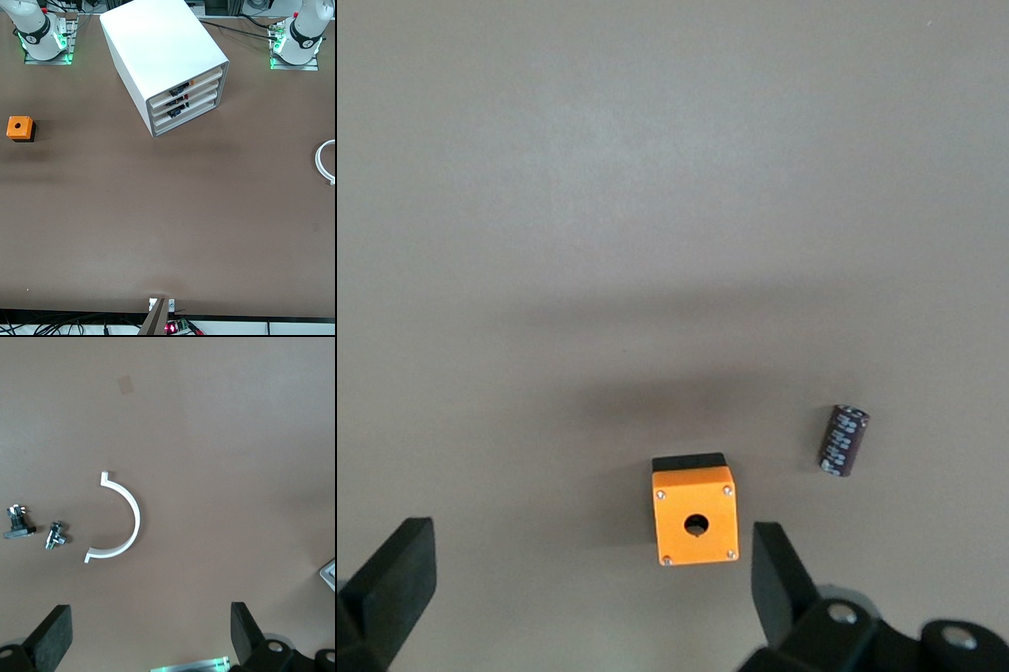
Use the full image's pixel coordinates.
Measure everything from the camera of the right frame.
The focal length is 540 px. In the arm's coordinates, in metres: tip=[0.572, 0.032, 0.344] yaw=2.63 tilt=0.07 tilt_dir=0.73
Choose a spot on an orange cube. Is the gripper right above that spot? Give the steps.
Orange cube: pixel (693, 516)
Going straight down, the gripper lands at: (628, 333)
Gap right in the picture ≈ 0.059 m
Gap up in the picture ≈ -0.164 m
Picture right, in the arm's axes = (cos(yaw), sin(yaw)) = (cos(2.63), sin(2.63)) = (-0.872, 0.490)
Picture up, in the arm's axes = (-sin(yaw), cos(yaw)) = (-0.490, -0.872)
Move = gap right * picture right + gap up * picture up = 0.059 * (-0.872, 0.490) + (-0.164) * (-0.490, -0.872) = (0.029, 0.172) m
New position = tip + move = (0.572, 0.032) + (0.029, 0.172) = (0.601, 0.204) m
Distance to move = sqrt(0.029^2 + 0.172^2) = 0.174 m
Lined up (within 0.02 m)? 0.174 >= 0.02, so no
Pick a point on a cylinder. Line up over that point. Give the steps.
Cylinder: pixel (846, 440)
Going straight down, the gripper lands at: (628, 333)
Gap right in the picture ≈ 0.201 m
Gap up in the picture ≈ -0.098 m
Picture right, in the arm's axes = (cos(yaw), sin(yaw)) = (cos(2.63), sin(2.63)) = (-0.872, 0.490)
Picture up, in the arm's axes = (-sin(yaw), cos(yaw)) = (-0.490, -0.872)
Move = gap right * picture right + gap up * picture up = 0.201 * (-0.872, 0.490) + (-0.098) * (-0.490, -0.872) = (-0.127, 0.184) m
New position = tip + move = (0.572, 0.032) + (-0.127, 0.184) = (0.445, 0.216) m
Distance to move = sqrt((-0.127)^2 + 0.184^2) = 0.224 m
Lined up before the move (within 0.02 m)? 0.224 >= 0.02, so no
